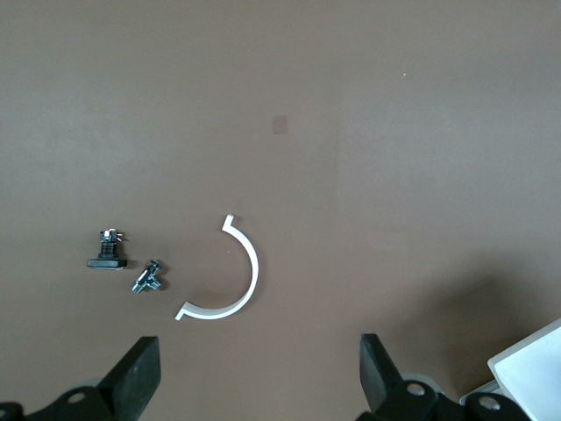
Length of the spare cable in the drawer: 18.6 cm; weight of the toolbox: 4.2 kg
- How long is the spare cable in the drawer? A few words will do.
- 18.6 cm long
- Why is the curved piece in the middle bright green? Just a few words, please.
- It's white, not green.
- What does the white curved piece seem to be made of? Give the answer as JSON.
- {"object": "white curved piece", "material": "plastic"}
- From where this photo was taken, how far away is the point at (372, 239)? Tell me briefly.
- Somewhere near 56.5cm.
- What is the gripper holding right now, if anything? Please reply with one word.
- Nothing
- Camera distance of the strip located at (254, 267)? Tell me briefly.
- Looks like 55.7cm.
